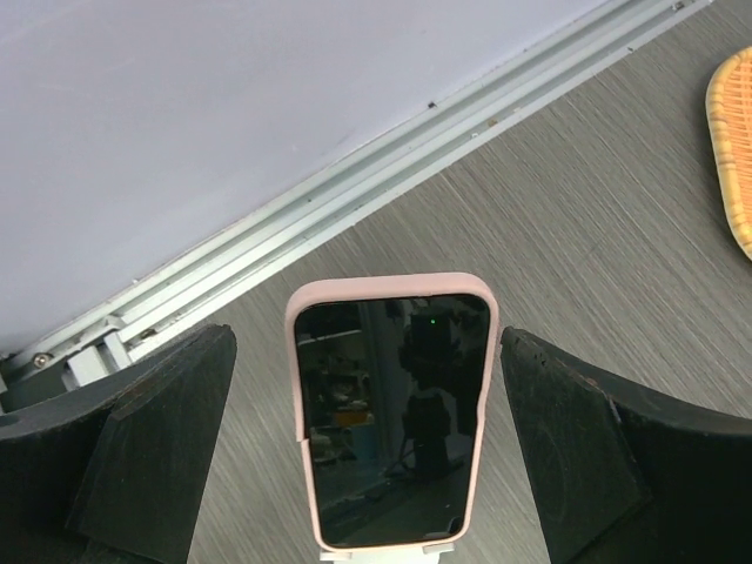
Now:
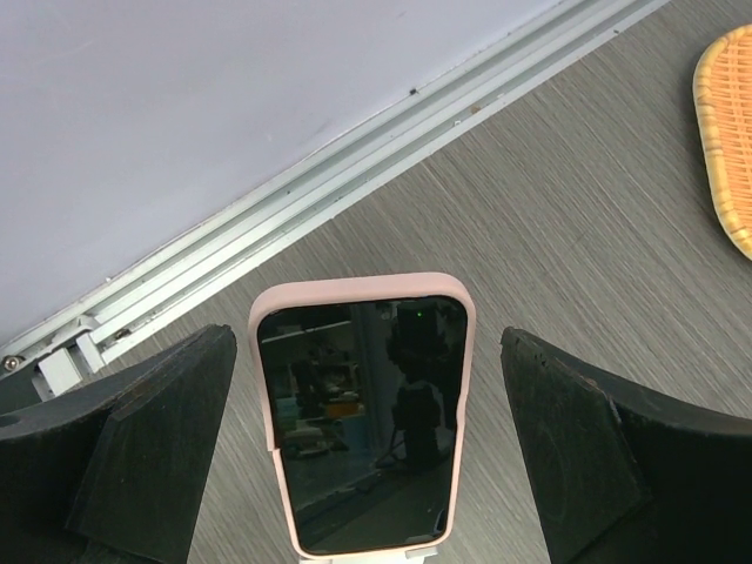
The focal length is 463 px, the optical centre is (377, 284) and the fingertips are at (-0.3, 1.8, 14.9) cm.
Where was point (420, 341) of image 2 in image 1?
[433, 348]
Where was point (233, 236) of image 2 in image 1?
[256, 242]
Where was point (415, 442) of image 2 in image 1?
[424, 451]
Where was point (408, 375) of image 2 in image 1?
[420, 382]
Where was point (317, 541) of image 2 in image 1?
[338, 535]
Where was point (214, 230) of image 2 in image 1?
[237, 236]
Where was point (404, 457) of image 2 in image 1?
[414, 466]
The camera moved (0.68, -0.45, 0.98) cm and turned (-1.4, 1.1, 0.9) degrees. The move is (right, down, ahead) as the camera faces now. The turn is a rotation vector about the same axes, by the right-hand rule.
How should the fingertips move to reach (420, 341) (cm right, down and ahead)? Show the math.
Same point in image 1: (433, 348)
Lens distortion: small
Without the rotation = (433, 348) rotated by (1.4, -1.1, -0.9) degrees = (425, 336)
Parallax in x = 425 - 420 = 5 px, too small to triangulate
Estimated depth ≈ 15.2 cm
Right of the camera = (x - centre x) * depth / focal length = (420 - 377) * 15.2 / 463 = 1.4 cm
Down from the camera = (y - centre y) * depth / focal length = (341 - 284) * 15.2 / 463 = 1.9 cm
From the fingertips = (right, down, depth) - fingertips = (1.4, 1.9, 15.2) - (-0.3, 1.8, 14.9) = (1.7, 0.1, 0.3) cm
Between the fingers? yes
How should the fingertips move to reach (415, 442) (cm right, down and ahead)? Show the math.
Same point in image 1: (424, 451)
Lens distortion: small
Without the rotation = (424, 451) rotated by (1.4, -1.1, -0.9) degrees = (417, 437)
Parallax in y = 437 - 442 = -5 px, too small to triangulate
Estimated depth ≈ 17.9 cm
Right of the camera = (x - centre x) * depth / focal length = (415 - 377) * 17.9 / 463 = 1.5 cm
Down from the camera = (y - centre y) * depth / focal length = (442 - 284) * 17.9 / 463 = 6.1 cm
From the fingertips = (right, down, depth) - fingertips = (1.5, 6.1, 17.9) - (-0.3, 1.8, 14.9) = (1.8, 4.3, 3.0) cm
Between the fingers? no
